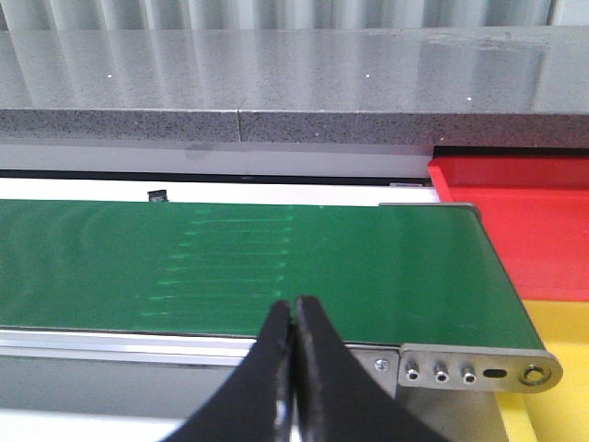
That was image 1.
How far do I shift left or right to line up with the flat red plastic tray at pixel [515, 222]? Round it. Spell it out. Right by twenty-two centimetres
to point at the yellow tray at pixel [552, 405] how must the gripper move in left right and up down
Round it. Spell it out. Right by sixteen centimetres and down by fourteen centimetres
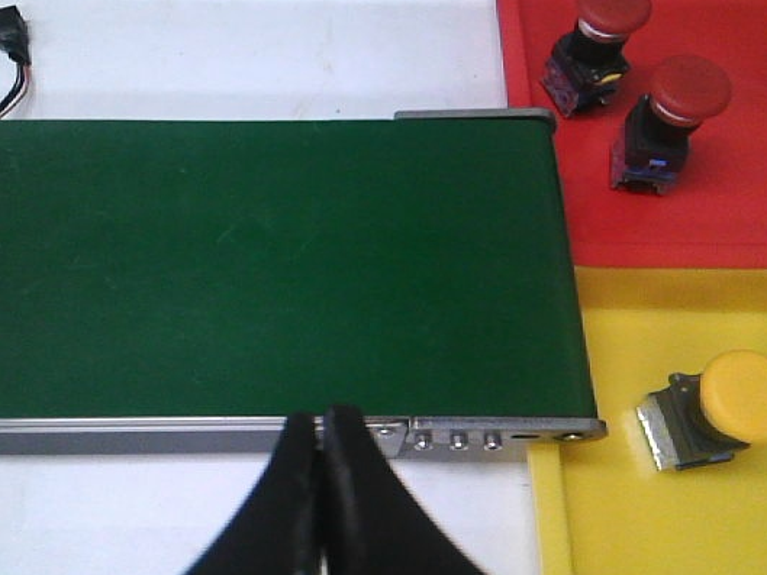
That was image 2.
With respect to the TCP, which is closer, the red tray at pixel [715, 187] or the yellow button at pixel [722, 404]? The yellow button
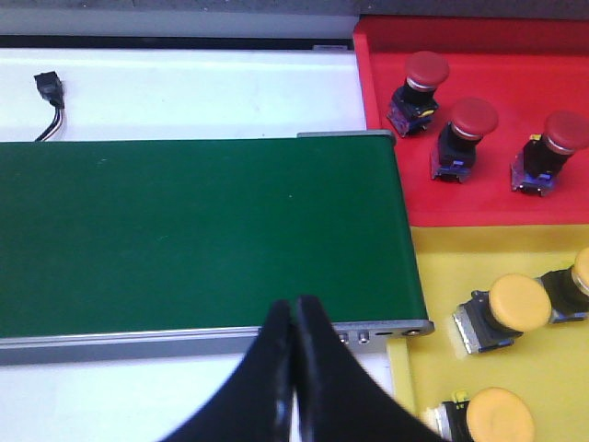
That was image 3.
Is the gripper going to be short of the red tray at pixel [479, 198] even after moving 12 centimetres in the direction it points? Yes
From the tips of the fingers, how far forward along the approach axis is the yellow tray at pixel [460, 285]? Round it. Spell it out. Twenty-three centimetres
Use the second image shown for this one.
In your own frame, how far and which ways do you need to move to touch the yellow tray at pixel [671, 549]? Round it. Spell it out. Right by sixteen centimetres, down by sixteen centimetres and forward by seventeen centimetres
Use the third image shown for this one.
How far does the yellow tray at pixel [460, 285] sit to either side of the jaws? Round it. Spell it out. Right by thirteen centimetres
